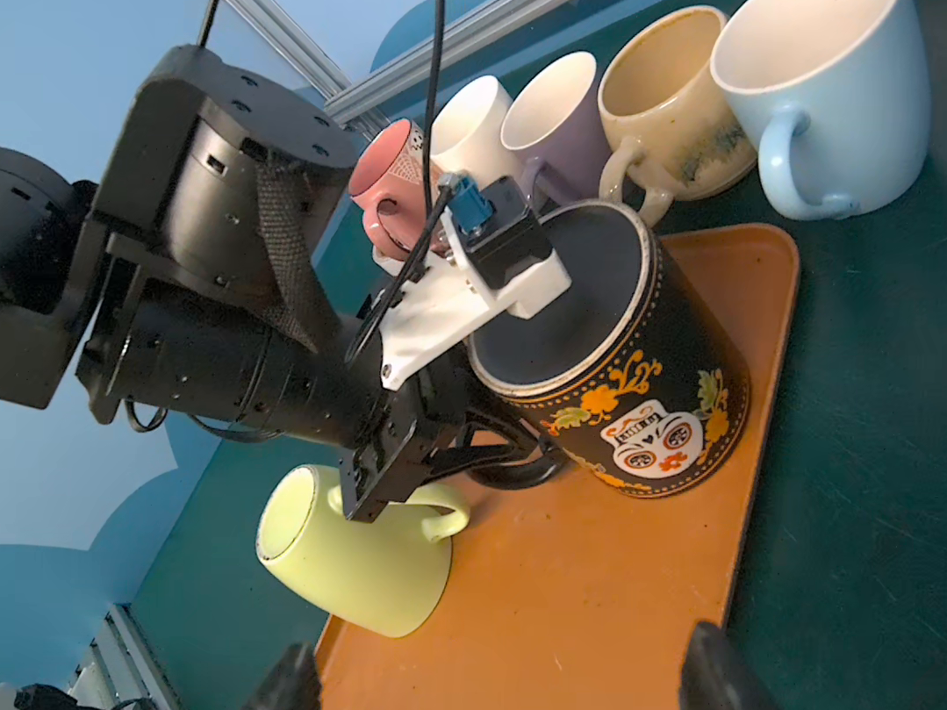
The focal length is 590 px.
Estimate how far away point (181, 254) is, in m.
0.214
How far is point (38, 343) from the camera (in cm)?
20.5
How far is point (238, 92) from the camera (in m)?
0.206
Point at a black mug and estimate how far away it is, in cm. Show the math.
Location: (644, 396)
Endpoints: (553, 439), (686, 279)
Apparent size = √((686 - 553)² + (439 - 279)²) = 208 px
Physical size ≈ 8.8 cm
Distance = focal length × physical size / apparent size = 590 × 8.8 / 208 = 25.0 cm
